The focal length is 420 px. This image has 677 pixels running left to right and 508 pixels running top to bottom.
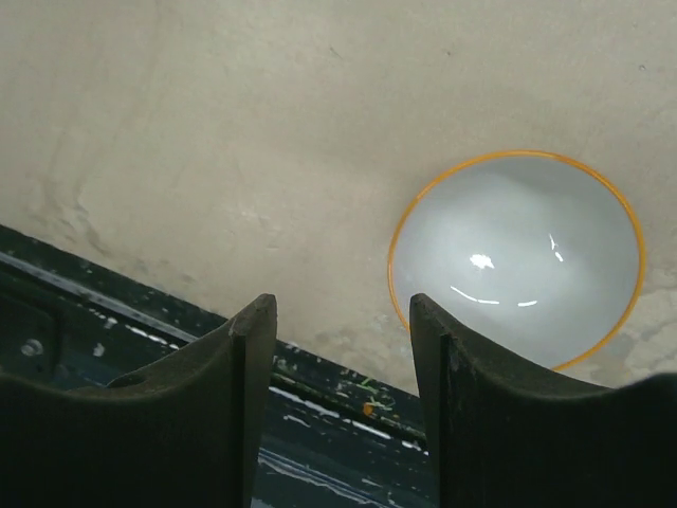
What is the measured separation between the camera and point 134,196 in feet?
0.876

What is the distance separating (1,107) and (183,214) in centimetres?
13.6

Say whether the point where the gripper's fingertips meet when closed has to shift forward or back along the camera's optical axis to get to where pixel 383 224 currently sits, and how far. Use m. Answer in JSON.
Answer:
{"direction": "forward", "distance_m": 0.094}

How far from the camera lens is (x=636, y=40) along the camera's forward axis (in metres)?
0.191

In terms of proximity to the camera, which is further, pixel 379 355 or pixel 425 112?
pixel 379 355

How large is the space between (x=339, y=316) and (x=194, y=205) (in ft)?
0.381

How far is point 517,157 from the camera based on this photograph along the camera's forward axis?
217 mm

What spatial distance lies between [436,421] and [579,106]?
17.8 cm

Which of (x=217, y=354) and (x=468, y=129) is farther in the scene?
(x=468, y=129)

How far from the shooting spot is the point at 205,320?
0.291 m

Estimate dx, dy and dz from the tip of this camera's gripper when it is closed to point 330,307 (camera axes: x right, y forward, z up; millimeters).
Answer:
(-9, 119, -15)

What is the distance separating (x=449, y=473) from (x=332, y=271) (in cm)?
17.3

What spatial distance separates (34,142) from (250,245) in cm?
15.8

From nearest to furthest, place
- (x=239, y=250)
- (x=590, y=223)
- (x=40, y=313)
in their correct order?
(x=590, y=223) → (x=239, y=250) → (x=40, y=313)

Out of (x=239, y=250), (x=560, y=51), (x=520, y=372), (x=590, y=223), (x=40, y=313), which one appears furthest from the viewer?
(x=40, y=313)

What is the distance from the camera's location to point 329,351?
0.919ft

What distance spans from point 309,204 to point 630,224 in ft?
0.578

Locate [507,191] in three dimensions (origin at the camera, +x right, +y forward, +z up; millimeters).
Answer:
(87, 224, 37)

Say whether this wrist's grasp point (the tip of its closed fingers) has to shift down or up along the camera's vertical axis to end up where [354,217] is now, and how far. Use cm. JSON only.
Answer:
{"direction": "up", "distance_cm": 4.1}

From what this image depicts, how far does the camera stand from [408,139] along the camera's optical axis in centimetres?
22.4

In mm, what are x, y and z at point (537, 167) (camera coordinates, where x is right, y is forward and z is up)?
(101, 217, 48)

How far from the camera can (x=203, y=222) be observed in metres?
0.264

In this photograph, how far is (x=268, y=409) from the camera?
30.3cm

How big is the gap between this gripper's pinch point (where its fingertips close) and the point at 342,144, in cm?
11.5

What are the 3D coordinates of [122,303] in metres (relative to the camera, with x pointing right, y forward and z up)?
(-0.162, 0.300, -0.032)

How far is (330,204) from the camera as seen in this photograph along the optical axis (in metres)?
0.245
